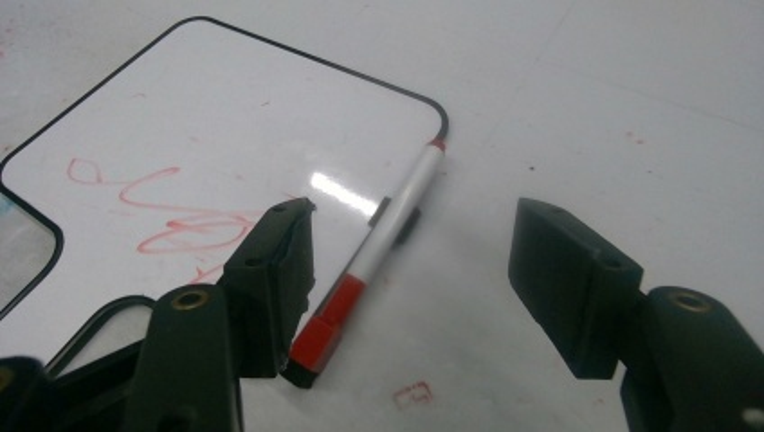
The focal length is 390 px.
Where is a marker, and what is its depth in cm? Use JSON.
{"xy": [316, 341], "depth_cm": 14.3}
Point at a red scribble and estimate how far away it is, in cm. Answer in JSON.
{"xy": [415, 395], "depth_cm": 14.6}
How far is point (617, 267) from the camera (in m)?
0.072
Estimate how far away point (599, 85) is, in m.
0.214
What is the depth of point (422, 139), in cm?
20.1
